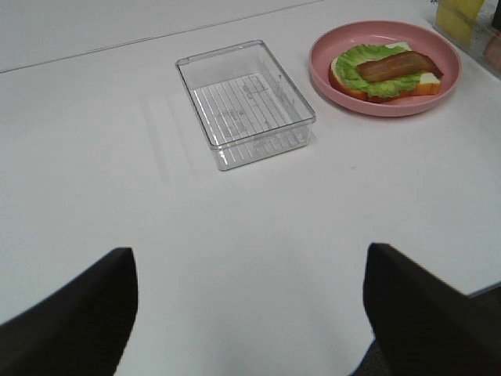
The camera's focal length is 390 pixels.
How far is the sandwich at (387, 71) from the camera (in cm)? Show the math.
Actual span ≈ 15.3 cm
Opposite edges: (328, 76), (438, 68)
Span in pixels = √((438 - 328)² + (76 - 68)²) = 110 px
Depth = focal length · actual span / span in pixels = 390 · 15.3 / 110 = 54.2 cm
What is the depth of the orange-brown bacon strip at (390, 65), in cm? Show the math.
Actual span ≈ 11.1 cm
Opposite edges: (355, 68), (434, 63)
Span in pixels = √((434 - 355)² + (68 - 63)²) = 79 px
Depth = focal length · actual span / span in pixels = 390 · 11.1 / 79 = 54.8 cm
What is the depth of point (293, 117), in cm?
52.1
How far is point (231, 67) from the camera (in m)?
0.584
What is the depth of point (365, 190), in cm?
44.4
